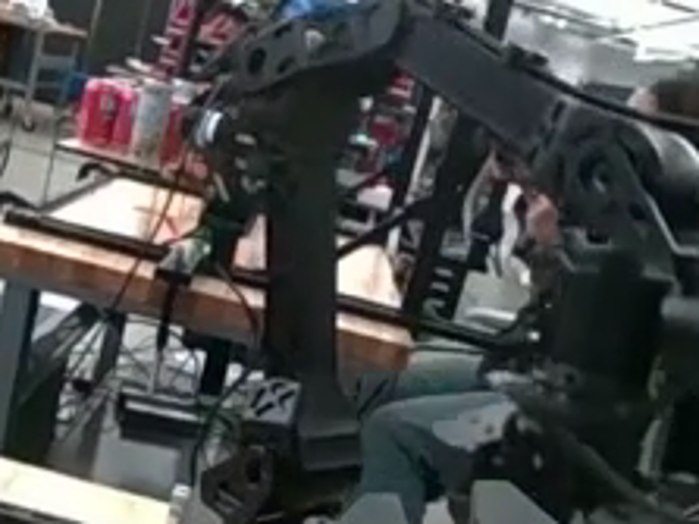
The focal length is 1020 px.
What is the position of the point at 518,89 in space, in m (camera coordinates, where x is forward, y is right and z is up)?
(0.573, 0.092, 0.093)

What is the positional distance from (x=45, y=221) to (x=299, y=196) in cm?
130.0

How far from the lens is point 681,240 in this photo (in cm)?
52.7

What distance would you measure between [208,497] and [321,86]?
290 millimetres

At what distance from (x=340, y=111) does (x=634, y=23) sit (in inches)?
174.23

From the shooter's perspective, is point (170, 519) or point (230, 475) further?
point (170, 519)

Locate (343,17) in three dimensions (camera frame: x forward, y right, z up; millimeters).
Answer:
(660, -5, 153)

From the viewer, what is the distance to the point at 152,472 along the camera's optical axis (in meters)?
2.602

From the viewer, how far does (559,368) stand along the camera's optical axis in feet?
1.732

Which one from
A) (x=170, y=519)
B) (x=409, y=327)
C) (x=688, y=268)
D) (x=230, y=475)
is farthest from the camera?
(x=409, y=327)

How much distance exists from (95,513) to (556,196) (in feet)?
1.524

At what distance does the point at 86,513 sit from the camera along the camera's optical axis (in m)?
0.787

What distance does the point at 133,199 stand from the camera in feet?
7.428

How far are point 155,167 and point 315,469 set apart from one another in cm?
141.3

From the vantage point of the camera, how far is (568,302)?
525mm

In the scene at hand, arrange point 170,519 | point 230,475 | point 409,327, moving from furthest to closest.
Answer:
point 409,327 > point 170,519 > point 230,475

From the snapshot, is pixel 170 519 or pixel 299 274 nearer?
pixel 299 274

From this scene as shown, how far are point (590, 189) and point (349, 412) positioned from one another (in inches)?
9.38

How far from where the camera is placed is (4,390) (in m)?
1.877

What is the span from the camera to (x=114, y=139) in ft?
6.497

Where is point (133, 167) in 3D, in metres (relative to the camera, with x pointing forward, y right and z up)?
(1.979, -0.419, 0.178)

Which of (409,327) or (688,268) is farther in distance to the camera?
(409,327)

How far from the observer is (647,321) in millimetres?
513
